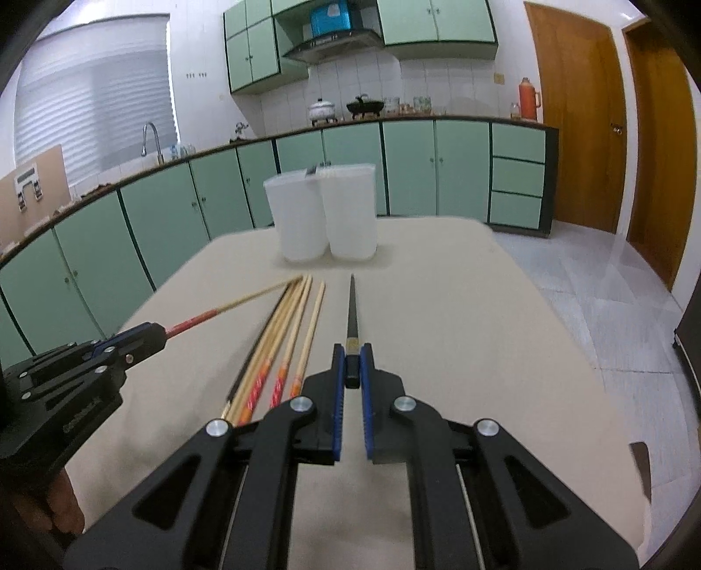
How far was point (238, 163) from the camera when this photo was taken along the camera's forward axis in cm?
168.2

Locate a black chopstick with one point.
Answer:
(352,307)

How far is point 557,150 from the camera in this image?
114.8 cm

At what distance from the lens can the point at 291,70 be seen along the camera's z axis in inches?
68.86

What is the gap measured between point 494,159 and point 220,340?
1769mm

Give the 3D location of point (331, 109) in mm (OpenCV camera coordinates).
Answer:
(-166, -1470, 1877)

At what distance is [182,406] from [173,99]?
7.978ft

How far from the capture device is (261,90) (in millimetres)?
2103

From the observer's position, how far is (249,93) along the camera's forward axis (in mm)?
2055

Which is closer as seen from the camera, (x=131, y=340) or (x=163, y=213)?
(x=131, y=340)

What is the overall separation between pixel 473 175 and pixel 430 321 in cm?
163.9

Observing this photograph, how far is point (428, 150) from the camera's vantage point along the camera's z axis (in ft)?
5.109

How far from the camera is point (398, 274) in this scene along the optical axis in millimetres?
328

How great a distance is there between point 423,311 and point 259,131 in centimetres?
289.2

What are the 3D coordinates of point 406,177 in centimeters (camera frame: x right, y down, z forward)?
(37.9, -75.2, 172.6)

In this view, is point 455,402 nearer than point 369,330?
Yes

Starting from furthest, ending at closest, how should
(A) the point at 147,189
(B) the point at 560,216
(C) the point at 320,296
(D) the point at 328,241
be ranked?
(B) the point at 560,216, (A) the point at 147,189, (D) the point at 328,241, (C) the point at 320,296

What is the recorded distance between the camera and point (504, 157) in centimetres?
135.5
